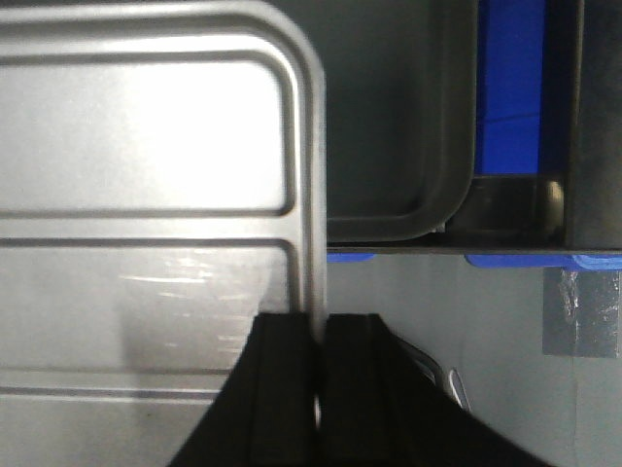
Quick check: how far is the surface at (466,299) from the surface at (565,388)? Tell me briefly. Roughly 27.1 cm.
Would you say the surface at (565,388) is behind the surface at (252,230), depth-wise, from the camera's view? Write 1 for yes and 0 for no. 1
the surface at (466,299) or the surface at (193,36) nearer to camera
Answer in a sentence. That would be the surface at (193,36).
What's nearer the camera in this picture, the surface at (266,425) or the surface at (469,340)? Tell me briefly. the surface at (266,425)
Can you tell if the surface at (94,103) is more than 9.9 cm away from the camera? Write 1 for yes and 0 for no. 1
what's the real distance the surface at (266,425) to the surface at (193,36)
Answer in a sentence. I get 9.3 cm.
